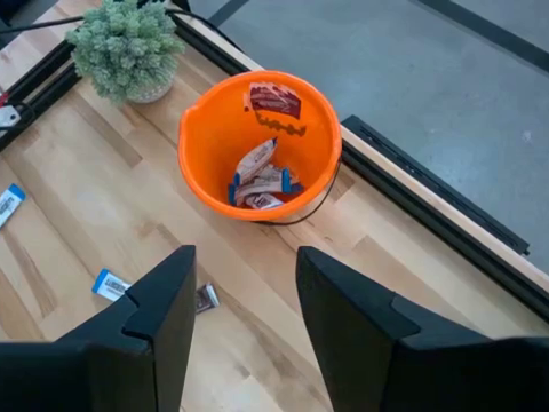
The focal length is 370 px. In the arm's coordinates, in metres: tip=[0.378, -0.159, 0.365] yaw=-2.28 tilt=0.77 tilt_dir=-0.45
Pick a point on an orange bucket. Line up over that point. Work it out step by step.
Orange bucket: pixel (227, 126)
Going straight down, the gripper lands at: (305, 331)
Gap right in the picture ~ -0.073 m
Gap up in the picture ~ 0.235 m
Picture right, in the arm's axes = (cos(yaw), sin(yaw)) = (cos(-2.28), sin(-2.28)) = (-0.651, -0.759)
Picture up, in the arm's axes = (-sin(yaw), cos(yaw)) = (0.759, -0.651)
Move = gap right * picture right + gap up * picture up = -0.073 * (-0.651, -0.759) + 0.235 * (0.759, -0.651) = (0.226, -0.098) m
New position = tip + move = (0.378, -0.159) + (0.226, -0.098) = (0.604, -0.257) m
Distance to move = sqrt(0.226**2 + (-0.098)**2) = 0.246 m
Lined up to begin with (within 0.02 m)? 0.246 >= 0.02, so no
